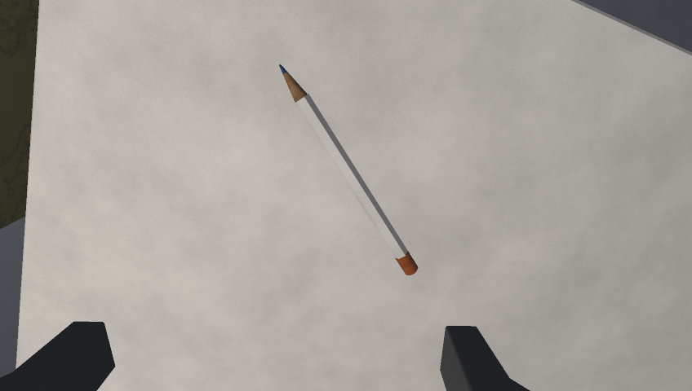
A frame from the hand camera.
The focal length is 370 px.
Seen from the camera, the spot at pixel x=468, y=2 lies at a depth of 187 mm.
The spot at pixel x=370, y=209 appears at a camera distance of 219 mm.
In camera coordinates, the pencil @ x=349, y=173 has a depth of 210 mm.
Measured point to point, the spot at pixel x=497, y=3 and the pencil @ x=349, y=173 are 116 mm apart.
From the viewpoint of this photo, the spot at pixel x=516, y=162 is 218 mm away.
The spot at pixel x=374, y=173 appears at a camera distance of 220 mm.
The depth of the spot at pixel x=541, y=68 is 199 mm.
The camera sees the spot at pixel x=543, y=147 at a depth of 214 mm.
